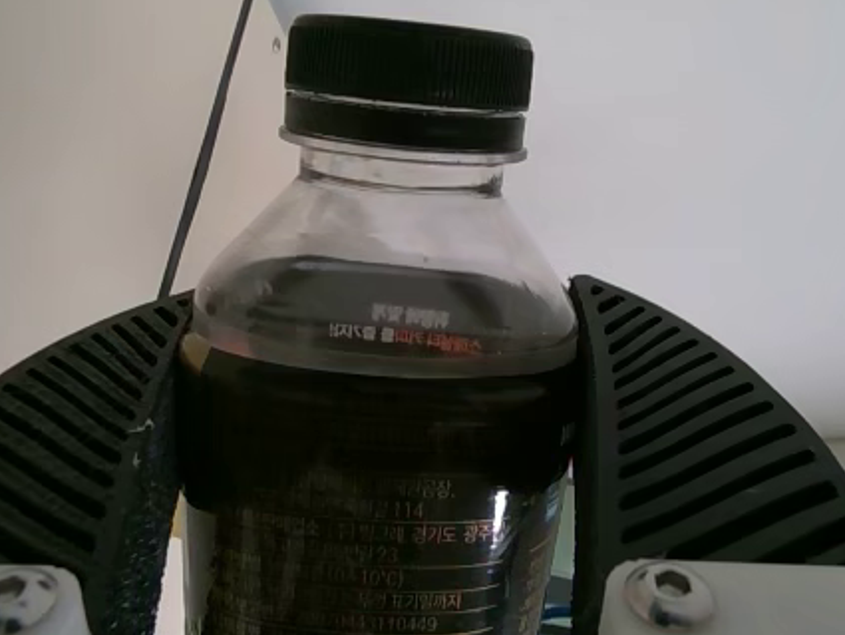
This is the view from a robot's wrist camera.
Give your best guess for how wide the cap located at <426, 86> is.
16 millimeters
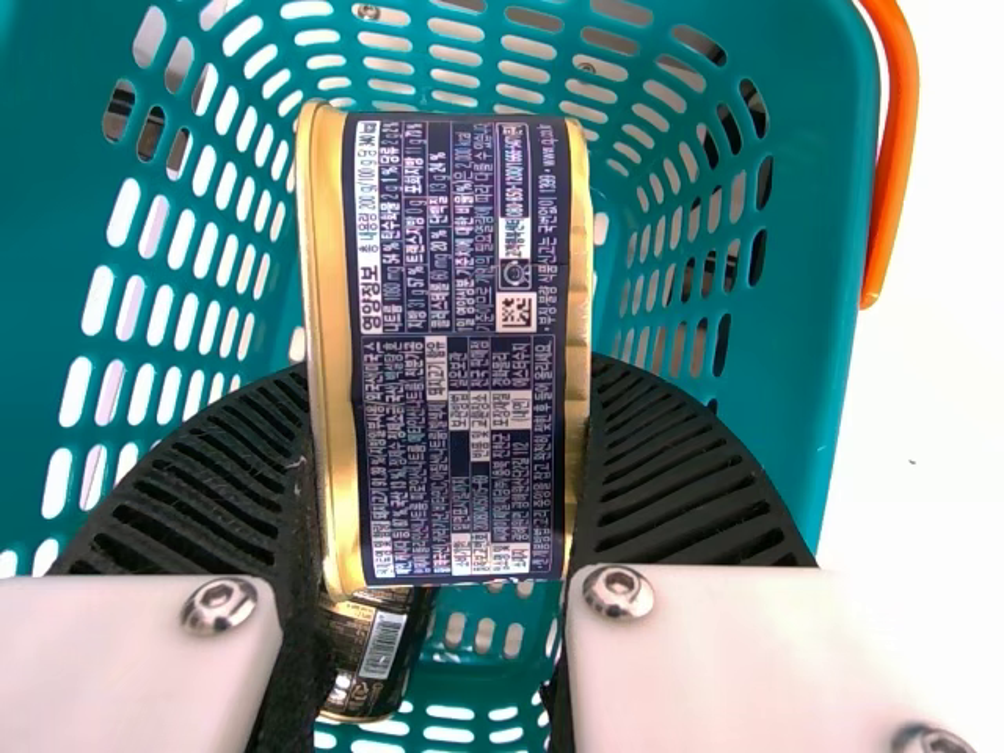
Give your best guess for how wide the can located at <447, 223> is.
48 millimeters
